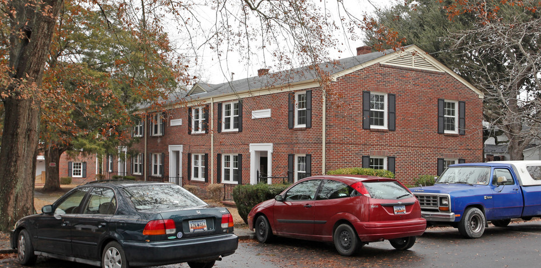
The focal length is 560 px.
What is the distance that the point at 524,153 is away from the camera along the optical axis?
1782 inches

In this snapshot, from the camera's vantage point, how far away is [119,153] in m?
34.8

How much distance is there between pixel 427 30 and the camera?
33.3 meters

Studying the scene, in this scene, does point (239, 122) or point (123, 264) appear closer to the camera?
point (123, 264)

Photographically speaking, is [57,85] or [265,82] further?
[265,82]

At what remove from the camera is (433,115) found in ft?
82.6

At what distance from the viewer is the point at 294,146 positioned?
23686 mm

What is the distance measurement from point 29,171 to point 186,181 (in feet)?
65.1

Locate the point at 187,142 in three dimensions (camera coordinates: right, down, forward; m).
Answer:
(-4.79, 0.51, 32.43)

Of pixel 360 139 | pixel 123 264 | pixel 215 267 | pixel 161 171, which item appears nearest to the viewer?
pixel 123 264

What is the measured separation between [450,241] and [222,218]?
6.53 metres

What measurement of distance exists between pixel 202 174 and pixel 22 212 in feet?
60.5

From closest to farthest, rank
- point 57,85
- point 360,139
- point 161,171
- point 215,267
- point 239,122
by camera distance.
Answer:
point 215,267
point 57,85
point 360,139
point 239,122
point 161,171

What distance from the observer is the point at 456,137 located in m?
25.9

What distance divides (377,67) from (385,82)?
0.78 m

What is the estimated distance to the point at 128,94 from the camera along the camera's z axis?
3155 cm

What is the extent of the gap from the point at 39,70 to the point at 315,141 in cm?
1217

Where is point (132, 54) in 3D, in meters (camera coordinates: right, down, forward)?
(-5.34, -3.08, 21.51)

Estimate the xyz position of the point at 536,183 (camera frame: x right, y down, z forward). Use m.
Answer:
(6.88, 1.28, 14.47)

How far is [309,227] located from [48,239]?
487 cm

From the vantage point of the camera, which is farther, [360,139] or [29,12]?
[360,139]

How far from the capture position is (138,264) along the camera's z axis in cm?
759

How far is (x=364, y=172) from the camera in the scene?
19.8 m
